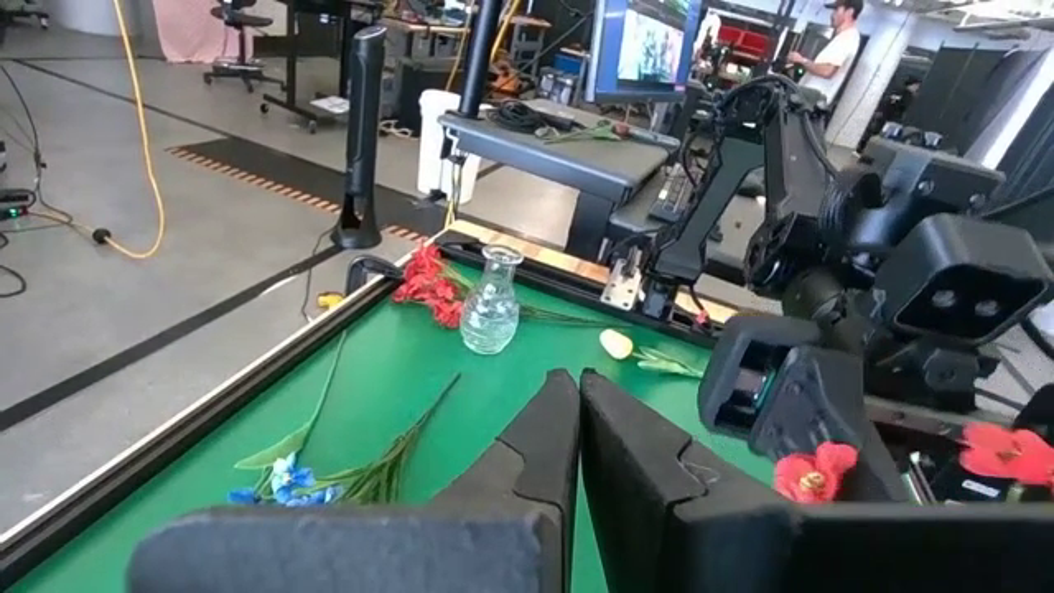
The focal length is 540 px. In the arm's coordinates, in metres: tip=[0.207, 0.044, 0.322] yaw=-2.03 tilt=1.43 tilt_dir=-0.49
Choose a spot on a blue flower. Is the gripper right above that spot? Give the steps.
Blue flower: at (290, 476)
Where the gripper would land: below the image
Offset right in the image ≈ -0.132 m
Offset up in the image ≈ 0.196 m
Image right, in the arm's axes = (cos(yaw), sin(yaw)) = (cos(-2.03), sin(-2.03)) = (-0.443, -0.896)
Image up, in the arm's axes = (-sin(yaw), cos(yaw)) = (0.896, -0.443)
Move = offset right · image right + offset up · image up = -0.132 · (-0.443, -0.896) + 0.196 · (0.896, -0.443) = (0.234, 0.031) m
New position = tip + move = (0.207, 0.044) + (0.234, 0.031) = (0.441, 0.075) m
Distance to move = √(0.234² + 0.031²) = 0.236 m
Lined up (within 0.02 m)? 0.236 ≥ 0.02, so no
